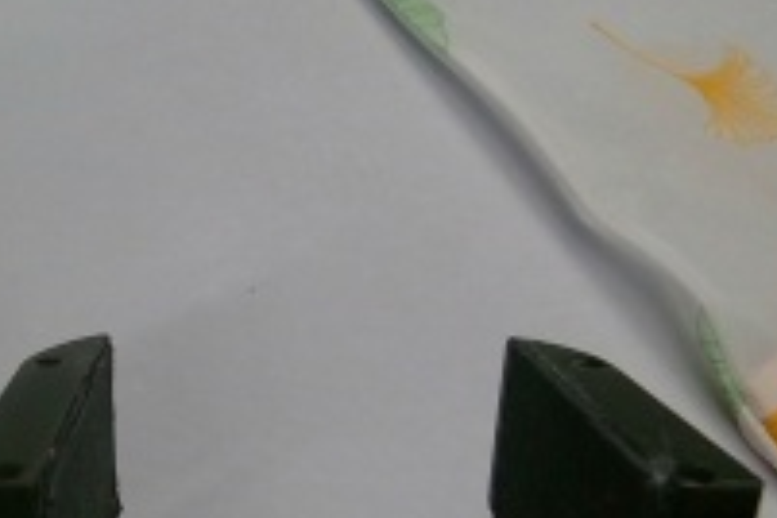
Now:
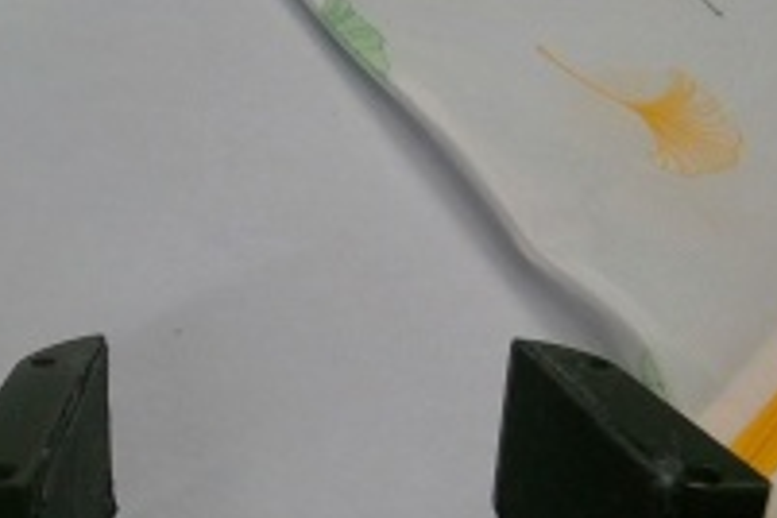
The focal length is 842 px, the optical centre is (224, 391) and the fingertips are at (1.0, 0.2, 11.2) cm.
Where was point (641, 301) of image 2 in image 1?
[697, 263]
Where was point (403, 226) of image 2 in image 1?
[462, 194]
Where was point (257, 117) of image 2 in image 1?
[319, 92]
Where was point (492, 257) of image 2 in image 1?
[549, 222]
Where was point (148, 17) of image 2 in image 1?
out of view
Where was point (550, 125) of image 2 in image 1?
[606, 97]
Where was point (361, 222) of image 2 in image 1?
[420, 191]
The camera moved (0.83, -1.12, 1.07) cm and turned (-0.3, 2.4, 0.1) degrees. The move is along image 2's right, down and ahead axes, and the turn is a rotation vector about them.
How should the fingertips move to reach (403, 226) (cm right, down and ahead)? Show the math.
Match in image 1: (462, 194)
Lens distortion: small
Corrected for the turn = (462, 194) rotated by (0.3, -2.4, -0.1) degrees = (424, 191)
Disparity in y = 191 - 226 = -35 px
Pixels from centre = 191 - 391 = -200 px
Depth = (focal length * move down - pixels from centre * move ahead) / disparity = (842 * (-1.12) - (-200) * 1.07) / (-35) = (-943.04 - (-214)) / (-35) = -729.04 / (-35) = 20.8 cm
Right of the camera = (x - centre x) * depth / focal length = (403 - 224) * 20.8 / 842 = 4.4 cm
Down from the camera = (y - centre y) * depth / focal length = (226 - 391) * 20.8 / 842 = -4.1 cm
Offset = (right, down, depth) - fingertips = (4.4, -4.1, 20.8) - (1.0, 0.2, 11.2) = (3.4, -4.3, 9.6) cm
Is that point where the fingertips would close? no
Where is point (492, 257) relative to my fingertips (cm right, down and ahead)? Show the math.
Match in image 1: (549, 222)
Lens distortion: small
Corrected for the turn = (549, 222) rotated by (0.3, -2.4, -0.1) degrees = (509, 219)
Disparity in y = 219 - 257 = -38 px
Pixels from centre = 219 - 391 = -172 px
Depth = (focal length * move down - pixels from centre * move ahead) / disparity = (842 * (-1.12) - (-172) * 1.07) / (-38) = (-943.04 - (-184.04)) / (-38) = -759 / (-38) = 20.0 cm
Right of the camera = (x - centre x) * depth / focal length = (492 - 224) * 20.0 / 842 = 6.4 cm
Down from the camera = (y - centre y) * depth / focal length = (257 - 391) * 20.0 / 842 = -3.2 cm
Offset = (right, down, depth) - fingertips = (6.4, -3.2, 20.0) - (1.0, 0.2, 11.2) = (5.4, -3.4, 8.8) cm
Is that point where the fingertips would close? no
